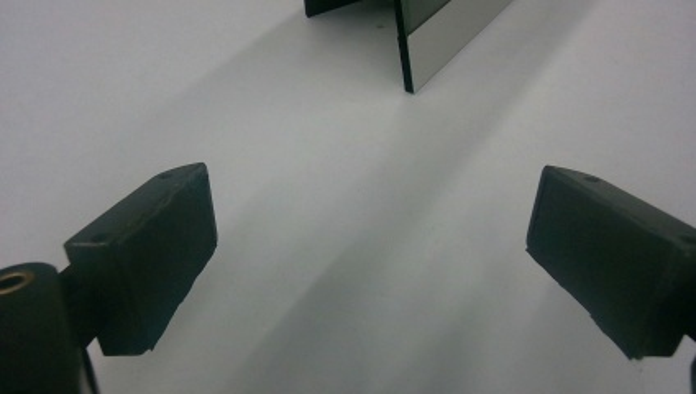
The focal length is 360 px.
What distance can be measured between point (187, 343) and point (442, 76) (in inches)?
6.39

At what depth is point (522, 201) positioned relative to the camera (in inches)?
5.47

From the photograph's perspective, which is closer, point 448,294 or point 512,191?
point 448,294

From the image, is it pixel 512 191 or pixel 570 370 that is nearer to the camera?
pixel 570 370

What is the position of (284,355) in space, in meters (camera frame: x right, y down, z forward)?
(-0.020, 0.051, 0.114)

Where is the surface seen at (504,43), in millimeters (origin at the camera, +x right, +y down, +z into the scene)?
(84, -83, 191)

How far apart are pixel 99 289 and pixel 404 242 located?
96mm

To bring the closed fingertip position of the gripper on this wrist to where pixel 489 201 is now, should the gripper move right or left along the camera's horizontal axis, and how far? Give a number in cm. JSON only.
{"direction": "right", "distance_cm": 5.1}

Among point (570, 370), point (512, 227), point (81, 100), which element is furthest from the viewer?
point (81, 100)

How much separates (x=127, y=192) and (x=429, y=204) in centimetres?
12.9

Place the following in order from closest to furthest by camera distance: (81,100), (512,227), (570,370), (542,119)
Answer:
(570,370)
(512,227)
(542,119)
(81,100)

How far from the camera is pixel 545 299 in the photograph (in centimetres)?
11.8

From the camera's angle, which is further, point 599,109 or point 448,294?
point 599,109

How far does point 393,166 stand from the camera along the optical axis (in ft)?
0.500

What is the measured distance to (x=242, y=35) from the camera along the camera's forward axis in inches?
8.33

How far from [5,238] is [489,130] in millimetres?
209

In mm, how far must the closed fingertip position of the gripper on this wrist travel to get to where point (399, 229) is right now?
36

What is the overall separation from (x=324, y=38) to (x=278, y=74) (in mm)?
37

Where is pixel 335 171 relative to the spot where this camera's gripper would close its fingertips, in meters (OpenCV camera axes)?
(-0.010, -0.006, 0.045)

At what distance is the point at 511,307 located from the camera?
0.118 m

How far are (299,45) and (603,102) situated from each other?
0.515 feet

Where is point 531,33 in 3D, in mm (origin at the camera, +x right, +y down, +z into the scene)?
(100, -90, 194)

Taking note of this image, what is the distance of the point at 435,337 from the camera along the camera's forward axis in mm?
114

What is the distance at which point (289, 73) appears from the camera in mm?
190

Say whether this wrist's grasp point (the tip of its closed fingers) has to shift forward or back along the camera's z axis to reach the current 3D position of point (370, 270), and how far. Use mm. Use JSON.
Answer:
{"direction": "forward", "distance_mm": 20}

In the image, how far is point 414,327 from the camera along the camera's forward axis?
0.116 metres

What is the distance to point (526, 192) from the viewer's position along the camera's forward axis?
0.141 meters
